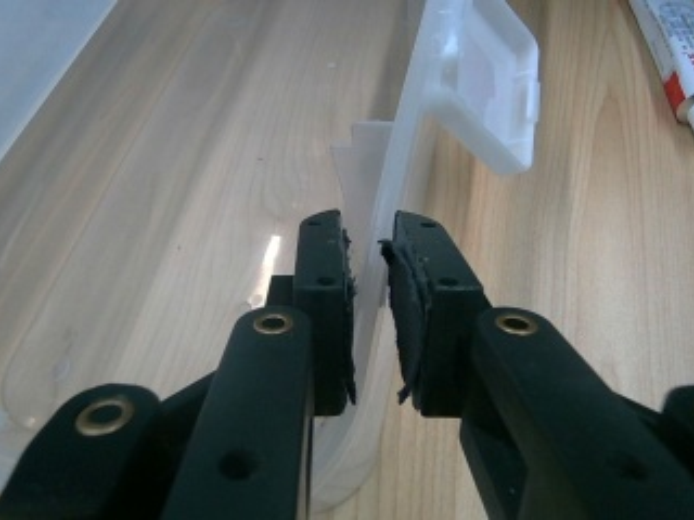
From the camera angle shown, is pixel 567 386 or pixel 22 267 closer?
pixel 567 386

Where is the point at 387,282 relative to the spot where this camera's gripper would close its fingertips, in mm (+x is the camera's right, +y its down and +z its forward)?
(3, 3, 1)

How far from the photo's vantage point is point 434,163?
239mm

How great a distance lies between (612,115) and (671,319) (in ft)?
0.357

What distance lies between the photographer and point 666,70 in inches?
9.21

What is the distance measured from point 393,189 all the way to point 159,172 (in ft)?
0.617

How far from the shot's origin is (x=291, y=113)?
0.891ft

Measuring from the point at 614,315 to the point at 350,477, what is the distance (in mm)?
121

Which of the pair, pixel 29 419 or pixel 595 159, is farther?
pixel 595 159

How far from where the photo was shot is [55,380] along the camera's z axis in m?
0.210

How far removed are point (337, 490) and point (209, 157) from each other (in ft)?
0.609

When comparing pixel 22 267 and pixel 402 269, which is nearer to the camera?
pixel 402 269

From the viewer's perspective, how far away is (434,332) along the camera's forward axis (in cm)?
8.3

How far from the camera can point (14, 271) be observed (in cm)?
24.4

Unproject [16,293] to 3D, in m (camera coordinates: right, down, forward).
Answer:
(-0.171, 0.017, 0.237)

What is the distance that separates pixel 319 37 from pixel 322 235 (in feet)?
0.776

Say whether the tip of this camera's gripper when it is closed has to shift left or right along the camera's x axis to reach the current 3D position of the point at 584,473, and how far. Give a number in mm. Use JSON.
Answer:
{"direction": "right", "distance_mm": 19}

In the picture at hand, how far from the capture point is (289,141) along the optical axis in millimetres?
261

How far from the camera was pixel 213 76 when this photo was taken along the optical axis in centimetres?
29.9

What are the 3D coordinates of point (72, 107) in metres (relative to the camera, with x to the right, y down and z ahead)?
(-0.182, -0.101, 0.305)

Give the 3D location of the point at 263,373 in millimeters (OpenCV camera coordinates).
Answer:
(-12, 16, 67)

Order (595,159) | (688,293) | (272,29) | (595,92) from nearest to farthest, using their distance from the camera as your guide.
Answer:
(688,293), (595,159), (595,92), (272,29)

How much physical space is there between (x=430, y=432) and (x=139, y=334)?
13.6 centimetres

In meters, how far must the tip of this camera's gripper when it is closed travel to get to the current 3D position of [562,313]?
0.116

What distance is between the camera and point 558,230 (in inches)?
8.31

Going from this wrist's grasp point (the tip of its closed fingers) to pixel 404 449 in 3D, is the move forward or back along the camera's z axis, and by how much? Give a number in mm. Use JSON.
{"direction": "forward", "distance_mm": 64}

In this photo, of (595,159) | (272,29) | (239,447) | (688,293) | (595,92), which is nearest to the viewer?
(239,447)
